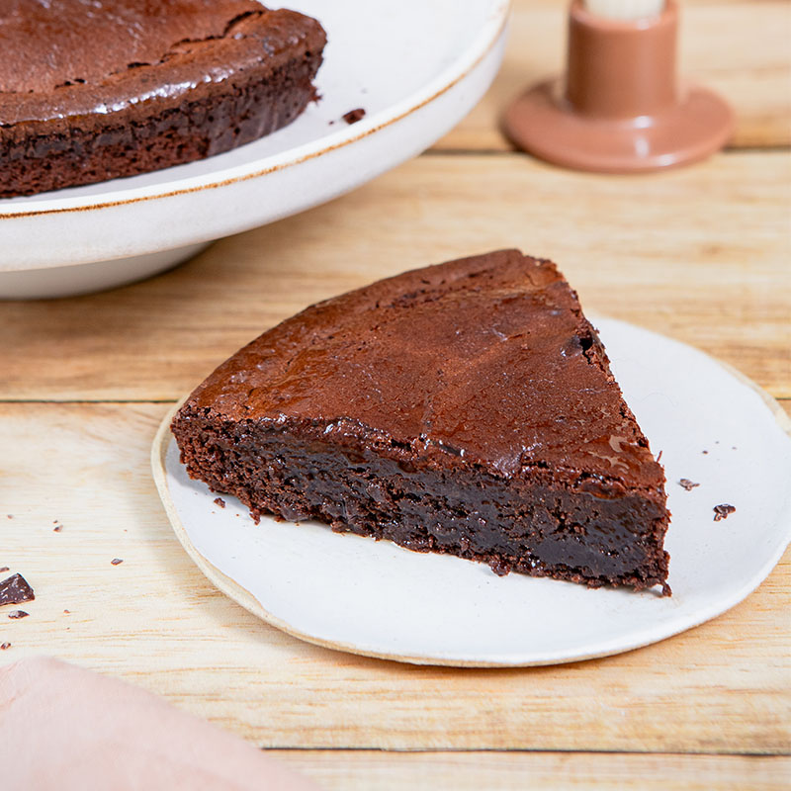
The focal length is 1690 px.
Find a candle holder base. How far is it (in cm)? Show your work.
Position in the image: (618, 133)
Edges: (503, 130), (729, 133)
Size in pixels = √((729 - 503)² + (133 - 130)²) = 226 px
True size ≈ 7.3 cm
Distance = focal length · true size / size in pixels = 1690 · 7.3 / 226 = 54.6 cm
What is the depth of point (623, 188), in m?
0.533
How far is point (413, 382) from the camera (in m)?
0.395
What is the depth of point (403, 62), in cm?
49.6
